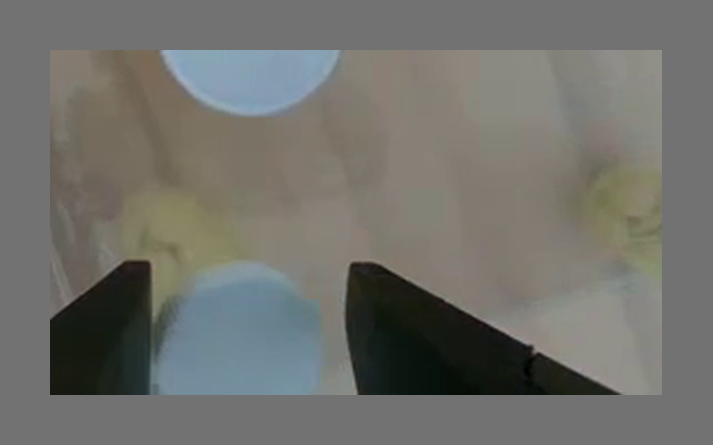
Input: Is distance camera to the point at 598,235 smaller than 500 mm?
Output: Yep
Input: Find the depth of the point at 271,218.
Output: Approximately 175 mm
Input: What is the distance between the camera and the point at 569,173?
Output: Approximately 194 mm
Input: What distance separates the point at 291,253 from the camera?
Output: Approximately 179 mm
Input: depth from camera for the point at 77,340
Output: Approximately 74 mm
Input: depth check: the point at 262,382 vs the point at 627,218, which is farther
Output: The point at 627,218
